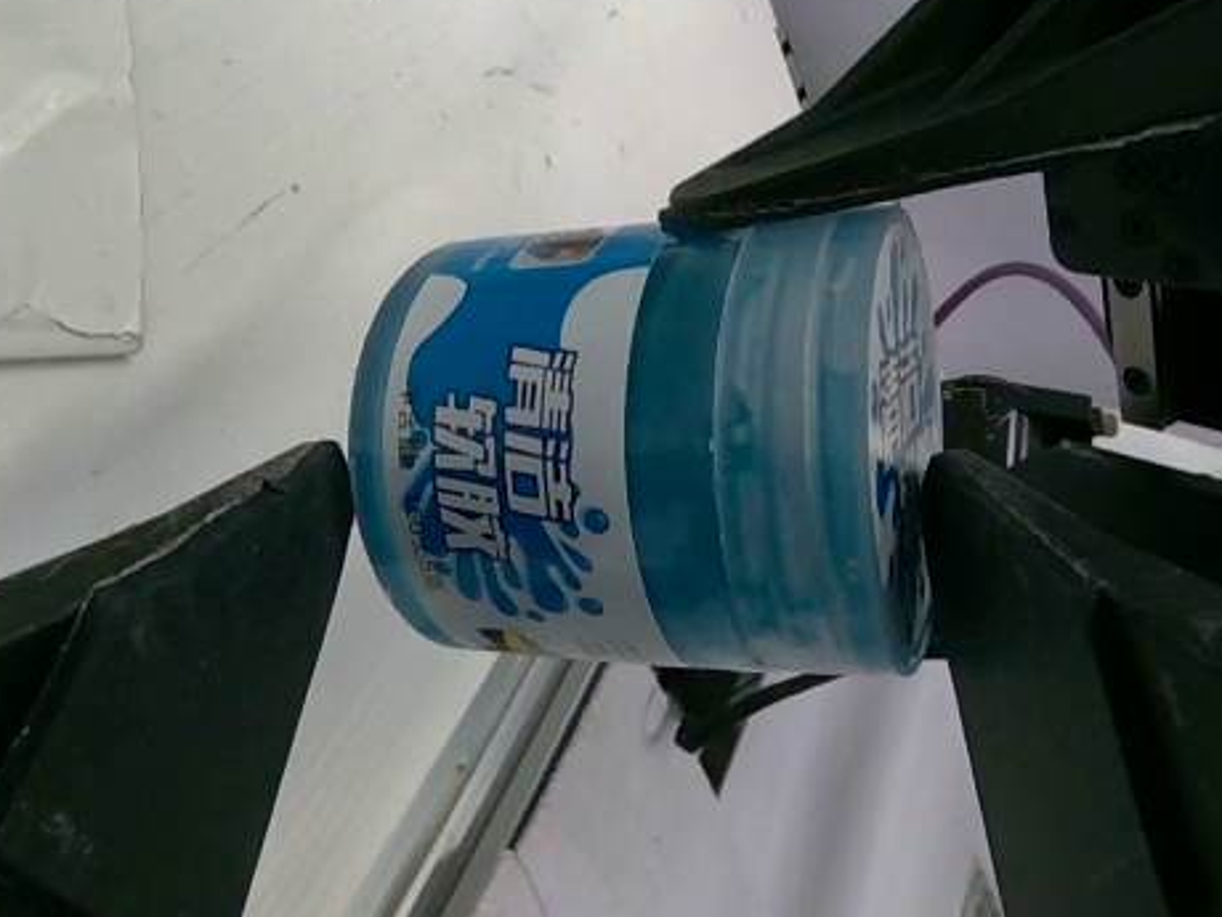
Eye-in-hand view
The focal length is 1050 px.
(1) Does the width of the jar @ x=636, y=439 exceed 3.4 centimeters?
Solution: Yes.
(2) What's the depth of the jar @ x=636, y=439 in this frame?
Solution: Looks like 12.7 centimeters.
